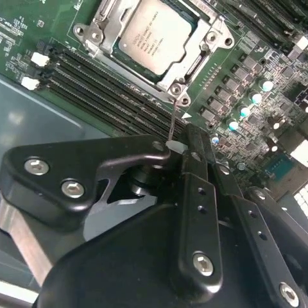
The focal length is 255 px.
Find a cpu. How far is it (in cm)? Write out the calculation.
Location: (148, 35)
Edges: (131, 19), (183, 55)
Size in the image = √((183 − 131)² + (55 − 19)²) = 63 px
Actual size ≈ 4.5 cm
Distance = focal length × actual size / size in the image = 255 × 4.5 / 63 = 18.2 cm
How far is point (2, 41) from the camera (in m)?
0.19
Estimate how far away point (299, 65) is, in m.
0.20
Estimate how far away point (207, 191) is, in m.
0.09
